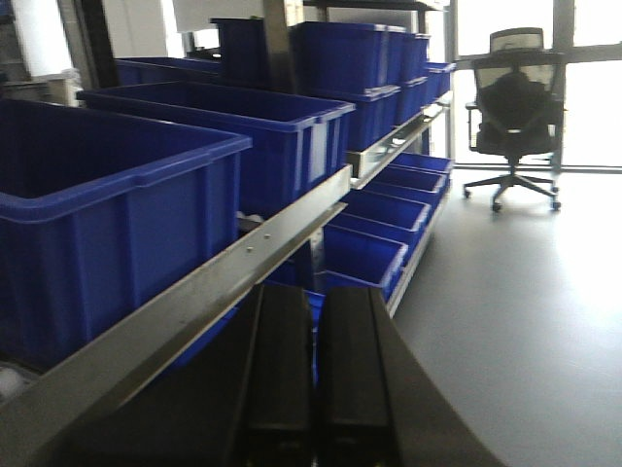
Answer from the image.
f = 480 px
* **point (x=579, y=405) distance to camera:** 4.4 feet
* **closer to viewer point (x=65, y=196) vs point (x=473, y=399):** Point (x=65, y=196)
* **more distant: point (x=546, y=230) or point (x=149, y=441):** Point (x=546, y=230)
